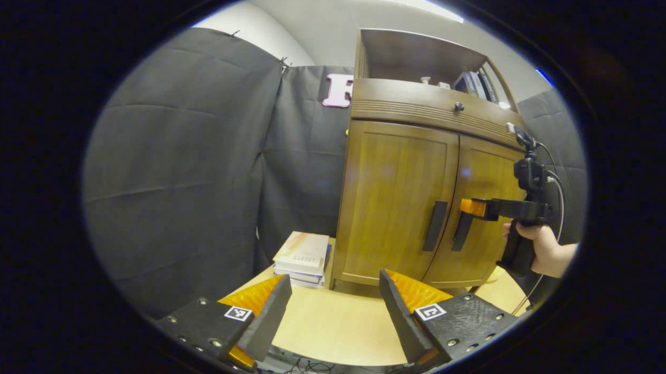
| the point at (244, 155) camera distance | 0.845 meters |
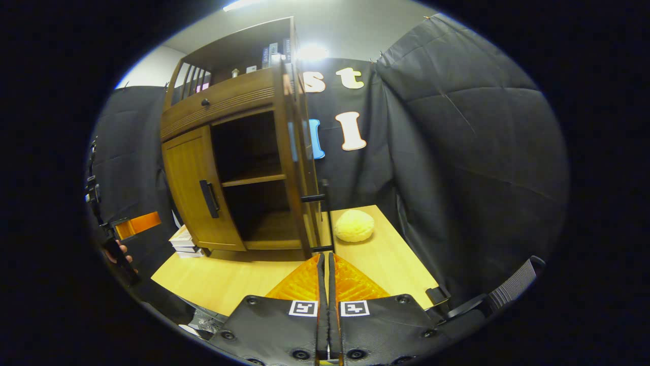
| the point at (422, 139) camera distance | 0.758 meters |
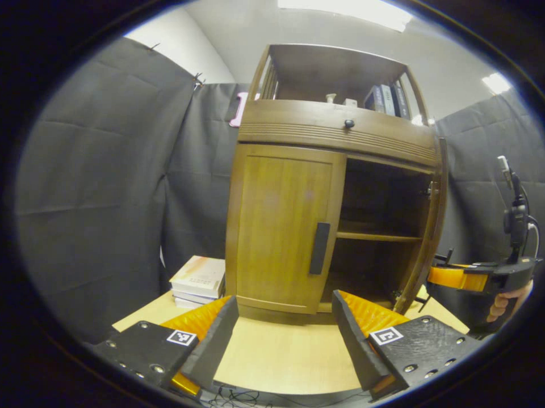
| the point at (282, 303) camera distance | 0.500 meters |
